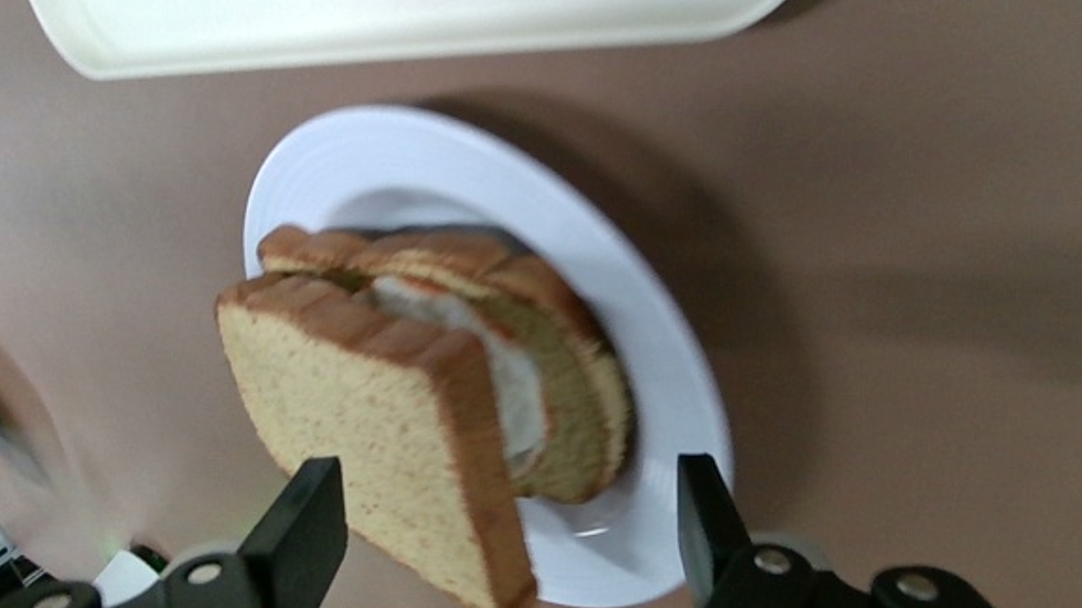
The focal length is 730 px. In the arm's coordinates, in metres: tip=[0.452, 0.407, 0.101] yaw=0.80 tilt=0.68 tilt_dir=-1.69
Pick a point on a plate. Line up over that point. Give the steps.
Plate: at (655, 330)
Going straight down, the gripper lands at: (647, 318)
Gap right in the picture ≈ 0.003 m
Gap up in the picture ≈ -0.003 m
Picture right, in the arm's axes = (cos(yaw), sin(yaw)) = (cos(0.80), sin(0.80)) = (0.697, 0.717)
Picture up, in the arm's axes = (-sin(yaw), cos(yaw)) = (-0.717, 0.697)
Move = gap right × picture right + gap up × picture up = 0.003 × (0.697, 0.717) + (-0.003) × (-0.717, 0.697) = (0.004, 0.000) m
Target = tip + move = (0.452, 0.407) + (0.004, 0.000) = (0.456, 0.407) m
Distance to move = √(0.004² + 0.000²) = 0.004 m
Lined up before the move (within 0.02 m)? 0.004 < 0.02, so yes
